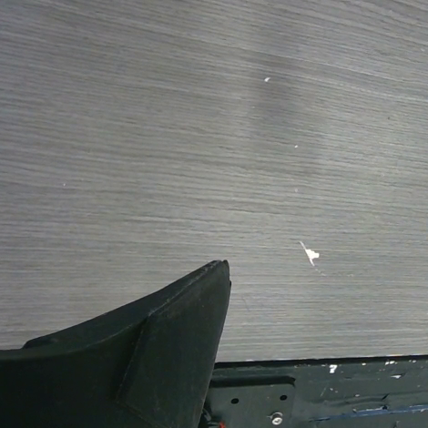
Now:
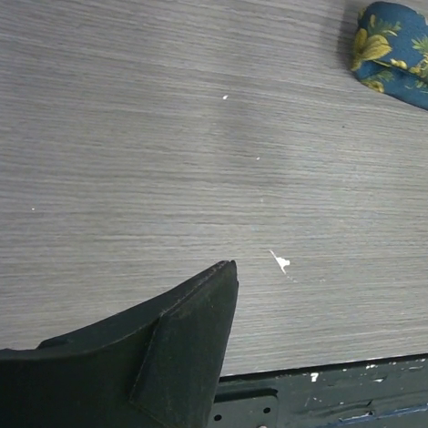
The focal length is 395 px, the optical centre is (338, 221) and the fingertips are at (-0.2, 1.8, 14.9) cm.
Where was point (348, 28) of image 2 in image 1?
[406, 11]
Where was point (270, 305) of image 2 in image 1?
[296, 296]
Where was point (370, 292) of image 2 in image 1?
[397, 290]
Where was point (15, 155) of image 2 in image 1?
[49, 128]
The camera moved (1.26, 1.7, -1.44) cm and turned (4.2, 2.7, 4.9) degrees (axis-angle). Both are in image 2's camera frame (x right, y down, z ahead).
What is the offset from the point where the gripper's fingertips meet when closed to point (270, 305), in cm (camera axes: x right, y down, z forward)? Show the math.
Match in image 1: (296, 296)
Lens distortion: small
With the camera's turn undone = (296, 296) rotated by (-4.2, -2.7, -4.9) degrees = (284, 331)
Disparity in y = 331 − 305 = 26 px
Pixels from centre = 331 − 221 = 110 px
Depth = (focal length × move down − pixels from centre × move ahead) ÷ disparity = (395 × 1.7 − 110 × (-1.44)) ÷ 26 = (671.5 − (-158.4)) ÷ 26 = 829.9 ÷ 26 = 31.9 cm
Right of the camera = (x − centre x) × depth ÷ focal length = (270 − 338) × 31.9 ÷ 395 = -5.5 cm
Down from the camera = (y − centre y) × depth ÷ focal length = (305 − 221) × 31.9 ÷ 395 = 6.8 cm
From the fingertips = (right, down, depth) − fingertips = (-5.5, 6.8, 31.9) − (-0.2, 1.8, 14.9) = (-5.3, 5.0, 17.0) cm
Between the fingers? no
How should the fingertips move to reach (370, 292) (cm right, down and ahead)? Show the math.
Match in image 1: (397, 290)
Lens distortion: small
With the camera's turn undone = (397, 290) rotated by (-4.2, -2.7, -4.9) degrees = (386, 315)
Disparity in y = 315 − 292 = 23 px
Pixels from centre = 315 − 221 = 94 px
Depth = (focal length × move down − pixels from centre × move ahead) ÷ disparity = (395 × 1.7 − 94 × (-1.44)) ÷ 23 = (671.5 − (-135.36)) ÷ 23 = 806.86 ÷ 23 = 35.1 cm
Right of the camera = (x − centre x) × depth ÷ focal length = (370 − 338) × 35.1 ÷ 395 = 2.8 cm
Down from the camera = (y − centre y) × depth ÷ focal length = (292 − 221) × 35.1 ÷ 395 = 6.3 cm
From the fingertips = (right, down, depth) − fingertips = (2.8, 6.3, 35.1) − (-0.2, 1.8, 14.9) = (3.0, 4.5, 20.2) cm
Between the fingers? no
